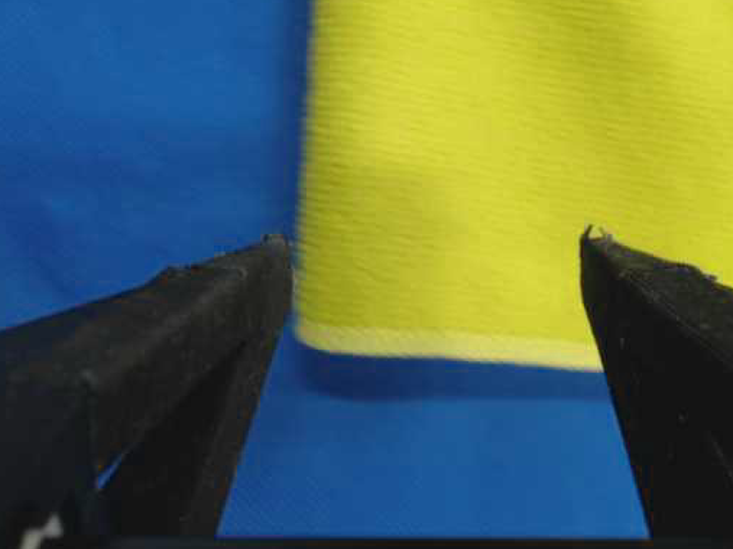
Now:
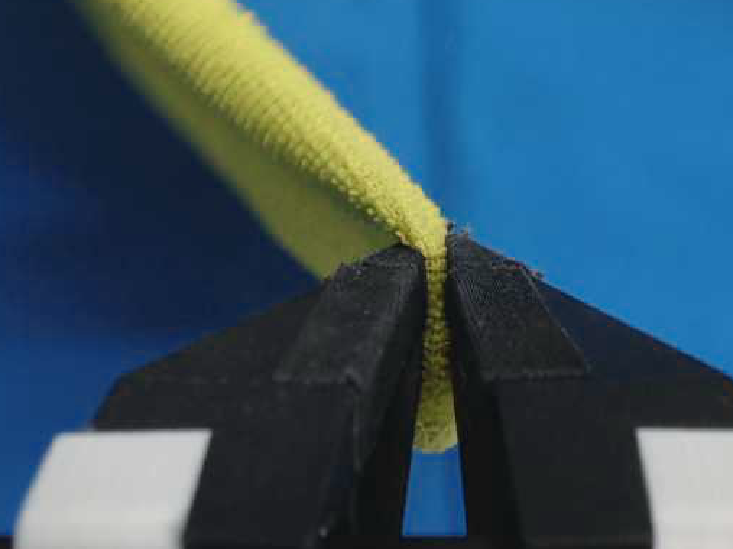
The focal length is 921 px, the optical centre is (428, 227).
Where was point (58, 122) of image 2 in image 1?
out of view
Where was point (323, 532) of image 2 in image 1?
on the gripper
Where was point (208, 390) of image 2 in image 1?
on the gripper
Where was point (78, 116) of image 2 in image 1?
out of view
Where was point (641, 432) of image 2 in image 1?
on the gripper
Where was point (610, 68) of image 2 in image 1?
out of view
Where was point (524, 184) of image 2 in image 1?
out of view
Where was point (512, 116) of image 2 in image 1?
out of view
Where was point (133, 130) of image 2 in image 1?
out of view
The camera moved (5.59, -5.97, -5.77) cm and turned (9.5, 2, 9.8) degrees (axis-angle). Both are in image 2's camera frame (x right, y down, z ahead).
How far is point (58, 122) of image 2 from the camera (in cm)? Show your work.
In image 1: out of view, so can't triangulate
Estimated depth ≈ 27.0 cm
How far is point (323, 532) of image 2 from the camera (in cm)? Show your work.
In image 1: it moves with the camera, so can't triangulate
Estimated depth ≈ 7.3 cm
